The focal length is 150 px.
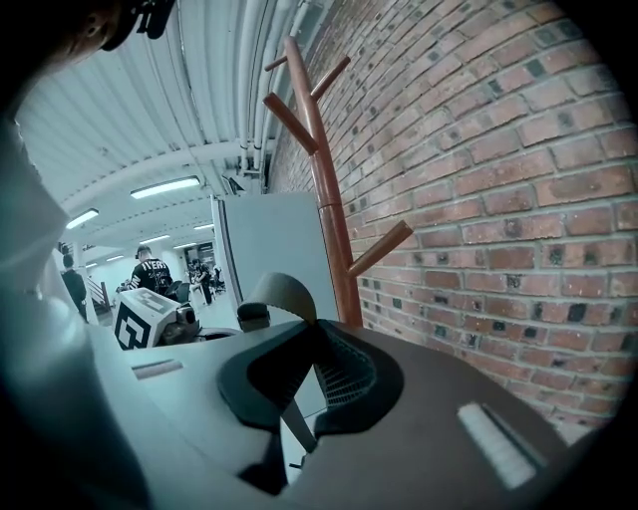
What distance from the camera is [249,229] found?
26.79 inches

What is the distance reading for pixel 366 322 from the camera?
2.416ft

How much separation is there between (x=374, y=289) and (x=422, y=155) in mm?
535

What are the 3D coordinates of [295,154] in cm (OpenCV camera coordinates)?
(-20.3, -82.0, 113.8)

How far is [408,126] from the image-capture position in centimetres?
31.8

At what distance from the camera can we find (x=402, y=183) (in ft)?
1.33

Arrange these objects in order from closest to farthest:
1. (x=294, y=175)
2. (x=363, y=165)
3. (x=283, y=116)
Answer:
(x=283, y=116) < (x=363, y=165) < (x=294, y=175)

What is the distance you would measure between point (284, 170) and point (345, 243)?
1.67 metres

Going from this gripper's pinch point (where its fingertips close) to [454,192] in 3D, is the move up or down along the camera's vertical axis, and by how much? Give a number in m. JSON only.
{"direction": "up", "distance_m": 0.195}

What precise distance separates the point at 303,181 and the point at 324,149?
3.356 feet

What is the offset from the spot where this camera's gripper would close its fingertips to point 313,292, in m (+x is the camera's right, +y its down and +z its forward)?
(-0.027, 0.171, 0.702)

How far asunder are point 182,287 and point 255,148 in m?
2.84

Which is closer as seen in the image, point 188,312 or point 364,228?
point 188,312

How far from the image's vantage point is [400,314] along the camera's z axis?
1.701 ft

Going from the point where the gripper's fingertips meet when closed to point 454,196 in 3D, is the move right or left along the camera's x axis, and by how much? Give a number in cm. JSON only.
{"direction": "right", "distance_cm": 33.2}

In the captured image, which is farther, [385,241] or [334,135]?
[334,135]

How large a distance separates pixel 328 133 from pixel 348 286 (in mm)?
814

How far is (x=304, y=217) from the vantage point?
799 mm

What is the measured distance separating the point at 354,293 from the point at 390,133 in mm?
503

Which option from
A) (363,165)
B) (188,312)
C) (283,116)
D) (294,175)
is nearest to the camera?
(283,116)

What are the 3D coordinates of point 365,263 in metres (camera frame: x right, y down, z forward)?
(0.053, 0.014, 0.169)

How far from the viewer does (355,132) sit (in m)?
0.51

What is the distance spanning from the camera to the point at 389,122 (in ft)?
1.20

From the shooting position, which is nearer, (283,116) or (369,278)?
(283,116)

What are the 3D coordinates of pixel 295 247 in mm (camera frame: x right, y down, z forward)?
(-125, -21, 773)

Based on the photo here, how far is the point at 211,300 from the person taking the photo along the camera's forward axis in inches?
156.20

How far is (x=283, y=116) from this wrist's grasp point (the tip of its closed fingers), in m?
0.21
